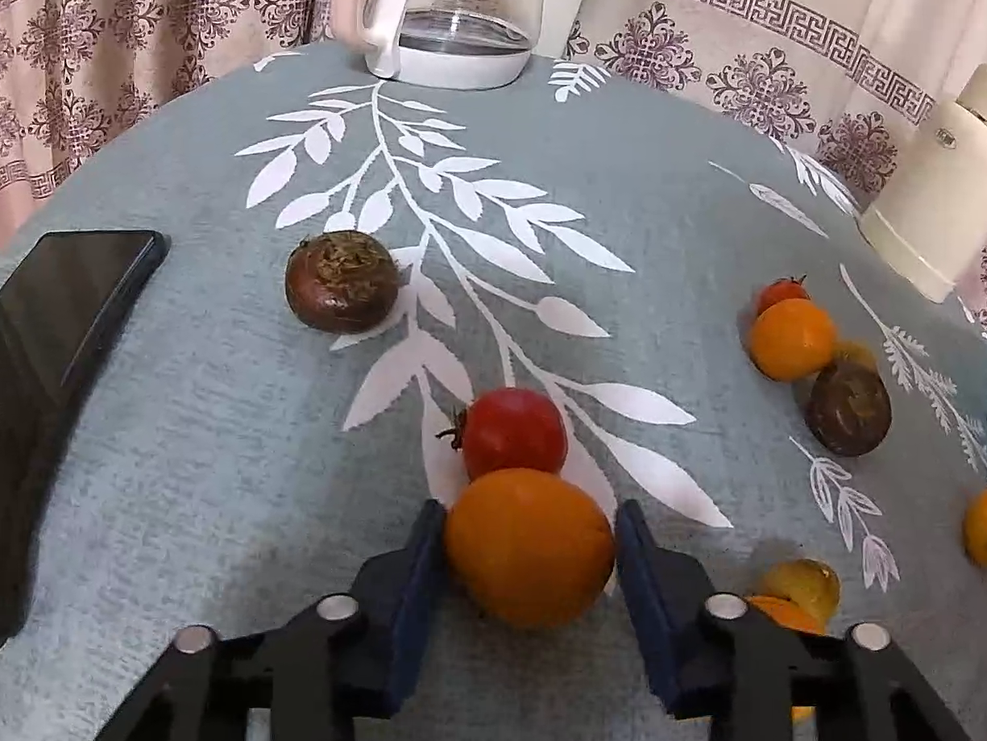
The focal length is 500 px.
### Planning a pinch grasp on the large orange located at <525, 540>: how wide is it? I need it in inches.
About 1.5 inches.

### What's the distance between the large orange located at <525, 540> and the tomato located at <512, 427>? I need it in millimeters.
About 36 millimeters apart.

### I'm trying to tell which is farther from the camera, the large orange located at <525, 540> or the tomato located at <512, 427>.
My answer is the tomato.

